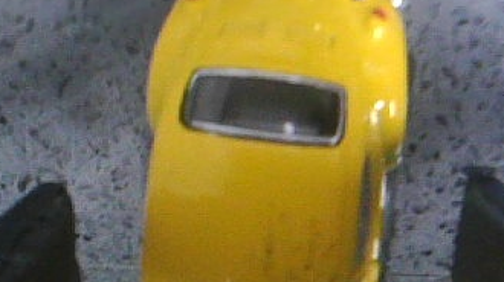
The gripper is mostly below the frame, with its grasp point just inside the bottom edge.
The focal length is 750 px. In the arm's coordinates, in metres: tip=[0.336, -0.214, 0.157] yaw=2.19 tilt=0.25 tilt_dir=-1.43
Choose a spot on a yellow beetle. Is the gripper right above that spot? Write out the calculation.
Yellow beetle: at (277, 95)
Going straight down, the gripper lands at: (256, 270)
Error right in the picture ≈ 0.002 m
Error up in the picture ≈ 0.028 m
Picture right, in the arm's axes = (cos(yaw), sin(yaw)) = (cos(2.19), sin(2.19)) = (-0.580, 0.814)
Picture up, in the arm's axes = (-sin(yaw), cos(yaw)) = (-0.814, -0.580)
Move = error right * picture right + error up * picture up = 0.002 * (-0.580, 0.814) + 0.028 * (-0.814, -0.580) = (-0.024, -0.015) m
Target = tip + move = (0.336, -0.214) + (-0.024, -0.015) = (0.312, -0.229) m
Length of the move = sqrt((-0.024)^2 + (-0.015)^2) = 0.028 m
Lined up (within 0.02 m)? 0.028 >= 0.02, so no
